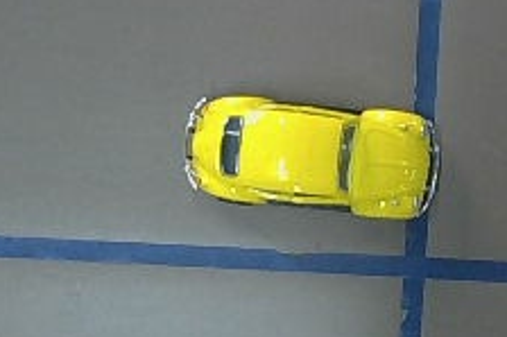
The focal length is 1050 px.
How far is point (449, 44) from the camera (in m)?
0.477
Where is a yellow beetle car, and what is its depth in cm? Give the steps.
Position in the image: (254, 148)
Endpoints: (187, 144), (437, 168)
Size in pixels = sqrt((437 - 187)^2 + (168 - 144)^2) = 251 px
Real size ≈ 11.2 cm
Distance from the camera = focal length * real size / size in pixels = 1050 * 11.2 / 251 = 46.9 cm
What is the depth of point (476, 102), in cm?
47.9
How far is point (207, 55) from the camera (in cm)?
48.0
